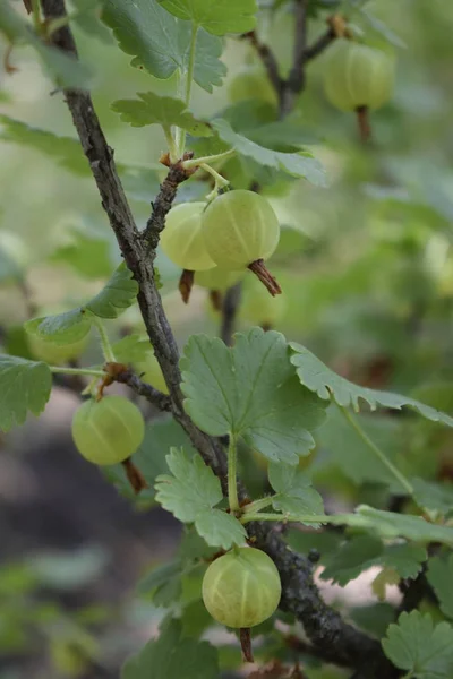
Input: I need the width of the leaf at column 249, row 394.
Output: 0.028 m
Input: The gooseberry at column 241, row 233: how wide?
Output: 0.013 m
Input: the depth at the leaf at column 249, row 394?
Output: 0.197 m
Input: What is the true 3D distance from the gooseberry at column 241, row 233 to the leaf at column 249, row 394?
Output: 0.029 m
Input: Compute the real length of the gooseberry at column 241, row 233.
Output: 0.019 m
